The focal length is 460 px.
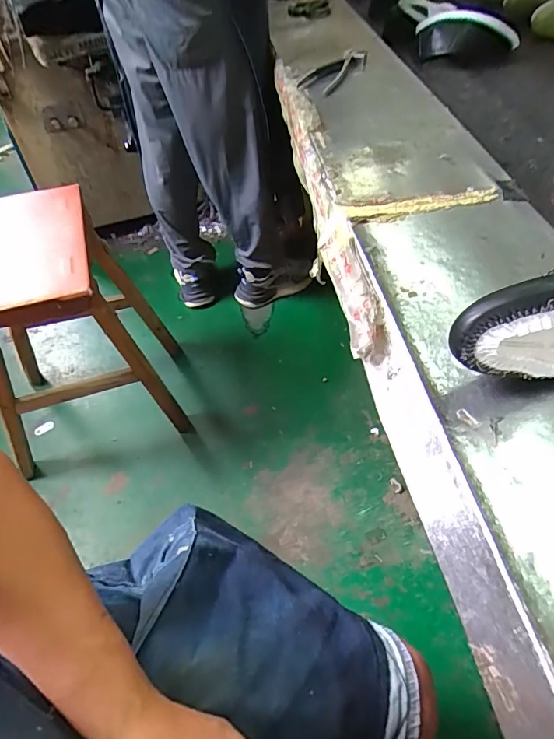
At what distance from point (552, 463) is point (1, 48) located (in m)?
1.600

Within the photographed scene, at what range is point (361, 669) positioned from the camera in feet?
1.335

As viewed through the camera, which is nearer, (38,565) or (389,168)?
(38,565)

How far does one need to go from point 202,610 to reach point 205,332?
1123 mm

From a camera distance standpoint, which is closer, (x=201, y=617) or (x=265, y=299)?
(x=201, y=617)

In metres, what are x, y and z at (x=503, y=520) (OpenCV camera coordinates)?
(0.152, 0.102, 0.309)

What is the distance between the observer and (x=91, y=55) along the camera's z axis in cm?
122.9

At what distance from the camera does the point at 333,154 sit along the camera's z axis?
66.9 centimetres

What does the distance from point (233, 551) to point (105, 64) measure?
1.348m

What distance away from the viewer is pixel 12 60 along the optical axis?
1.243m

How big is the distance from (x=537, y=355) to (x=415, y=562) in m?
0.751

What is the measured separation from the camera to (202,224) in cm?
175.4

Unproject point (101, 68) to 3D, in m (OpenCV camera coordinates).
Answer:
(-0.484, -0.831, 1.265)

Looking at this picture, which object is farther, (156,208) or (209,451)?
(156,208)

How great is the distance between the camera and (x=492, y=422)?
0.363 meters

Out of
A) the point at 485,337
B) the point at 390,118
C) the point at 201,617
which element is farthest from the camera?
the point at 390,118

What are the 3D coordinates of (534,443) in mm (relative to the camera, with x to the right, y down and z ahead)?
(194, 56, 345)

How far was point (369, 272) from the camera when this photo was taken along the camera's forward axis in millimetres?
487

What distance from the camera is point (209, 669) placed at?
36.1cm

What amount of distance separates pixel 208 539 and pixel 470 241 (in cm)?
43.2

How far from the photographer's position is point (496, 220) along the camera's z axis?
1.769ft

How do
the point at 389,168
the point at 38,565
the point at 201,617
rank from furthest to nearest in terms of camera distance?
1. the point at 389,168
2. the point at 201,617
3. the point at 38,565

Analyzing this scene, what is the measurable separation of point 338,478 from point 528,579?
2.652ft
